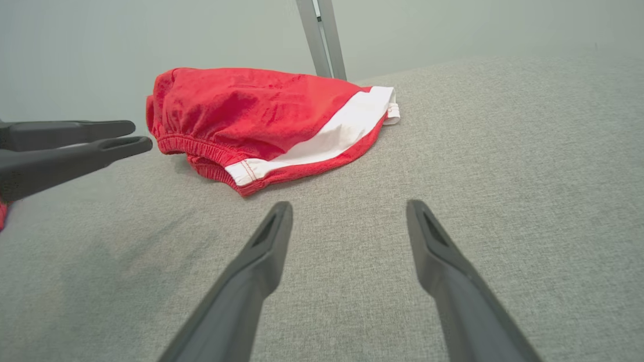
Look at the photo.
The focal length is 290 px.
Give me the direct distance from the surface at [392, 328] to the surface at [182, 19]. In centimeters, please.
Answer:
79.5
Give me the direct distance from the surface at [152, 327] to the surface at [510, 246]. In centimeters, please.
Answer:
26.3
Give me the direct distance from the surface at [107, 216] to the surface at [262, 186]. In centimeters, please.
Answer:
19.2
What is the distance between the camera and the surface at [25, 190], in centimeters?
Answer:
15.7
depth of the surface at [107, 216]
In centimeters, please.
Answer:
32.7
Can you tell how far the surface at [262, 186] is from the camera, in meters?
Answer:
0.277
